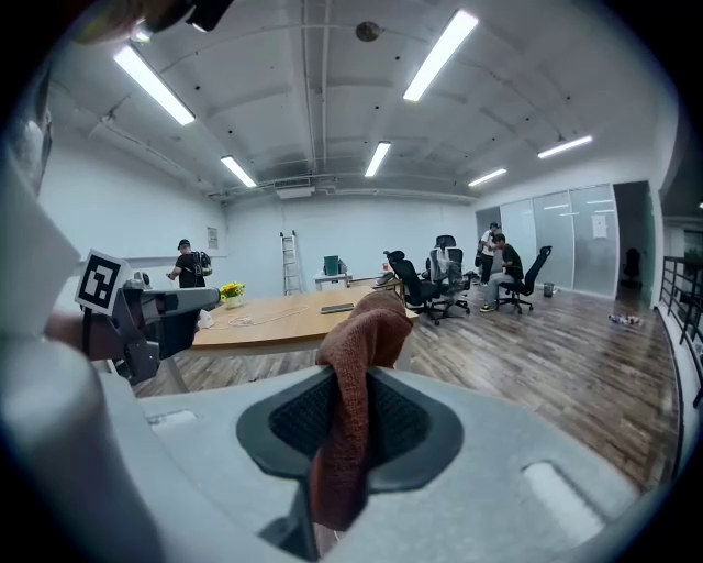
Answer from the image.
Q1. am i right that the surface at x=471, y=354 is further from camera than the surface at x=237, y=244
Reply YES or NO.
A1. NO

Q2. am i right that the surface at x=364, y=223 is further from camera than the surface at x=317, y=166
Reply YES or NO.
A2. YES

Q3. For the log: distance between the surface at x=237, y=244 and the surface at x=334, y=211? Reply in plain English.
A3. My estimate is 9.4 ft.

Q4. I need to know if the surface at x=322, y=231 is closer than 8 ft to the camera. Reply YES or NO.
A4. NO

